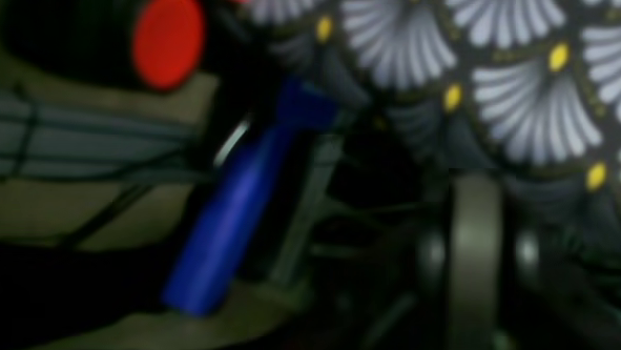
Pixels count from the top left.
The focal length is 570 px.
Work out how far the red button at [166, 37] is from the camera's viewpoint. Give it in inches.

5.9 in

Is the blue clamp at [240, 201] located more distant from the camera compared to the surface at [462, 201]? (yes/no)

Yes

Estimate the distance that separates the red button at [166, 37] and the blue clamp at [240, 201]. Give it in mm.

95 mm

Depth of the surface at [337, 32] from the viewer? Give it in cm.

15.5 cm

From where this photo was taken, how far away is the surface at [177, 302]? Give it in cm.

22.9 cm

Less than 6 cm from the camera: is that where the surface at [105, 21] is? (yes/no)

No

